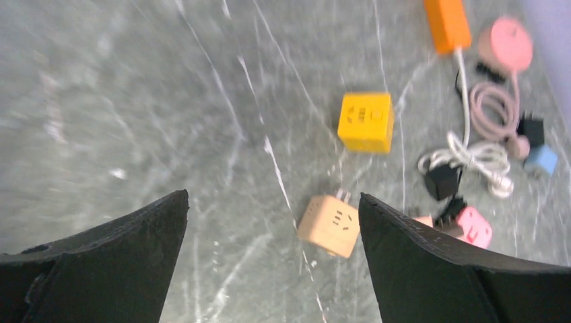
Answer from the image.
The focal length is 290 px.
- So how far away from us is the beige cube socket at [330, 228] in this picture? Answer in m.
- Seen from the camera, the beige cube socket at [330, 228] lies at a depth of 0.331 m.
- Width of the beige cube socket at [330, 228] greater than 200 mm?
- No.
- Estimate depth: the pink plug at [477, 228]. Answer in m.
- The z-distance from the camera to the pink plug at [477, 228] is 0.446 m.
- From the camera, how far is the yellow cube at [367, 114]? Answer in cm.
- The yellow cube at [367, 114] is at a depth of 35.7 cm.
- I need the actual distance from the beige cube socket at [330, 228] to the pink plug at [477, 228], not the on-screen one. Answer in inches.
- From the beige cube socket at [330, 228] to the pink plug at [477, 228] it is 10.8 in.
